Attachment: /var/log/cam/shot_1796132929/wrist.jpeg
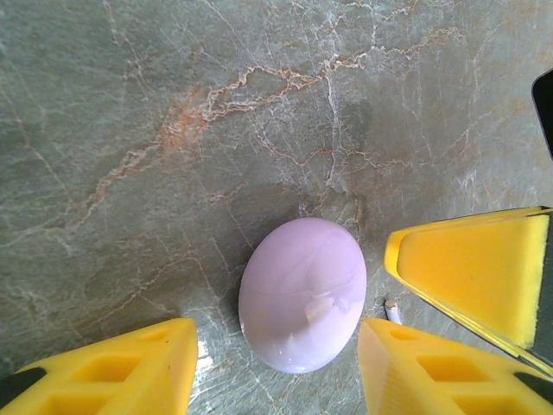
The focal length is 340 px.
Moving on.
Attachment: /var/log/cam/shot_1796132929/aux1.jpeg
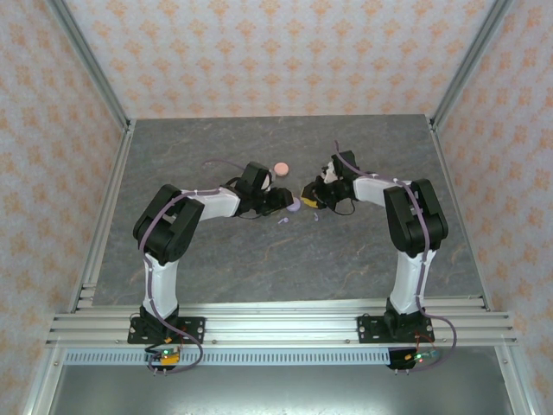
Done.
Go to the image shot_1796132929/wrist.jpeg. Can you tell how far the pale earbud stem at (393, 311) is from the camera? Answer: around 16.7 cm
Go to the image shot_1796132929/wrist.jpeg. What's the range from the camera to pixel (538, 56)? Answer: around 30.9 cm
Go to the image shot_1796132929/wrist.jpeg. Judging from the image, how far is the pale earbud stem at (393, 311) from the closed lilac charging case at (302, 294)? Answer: around 8.9 cm
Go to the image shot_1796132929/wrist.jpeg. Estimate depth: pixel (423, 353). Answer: around 6.7 cm
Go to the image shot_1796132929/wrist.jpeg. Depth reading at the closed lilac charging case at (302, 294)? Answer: around 9.8 cm
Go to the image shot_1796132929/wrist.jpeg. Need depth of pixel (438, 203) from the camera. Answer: around 19.8 cm
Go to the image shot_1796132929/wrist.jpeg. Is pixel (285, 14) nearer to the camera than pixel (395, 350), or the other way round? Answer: pixel (395, 350)
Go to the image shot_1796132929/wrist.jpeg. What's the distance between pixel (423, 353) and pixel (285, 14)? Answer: around 10.2 cm
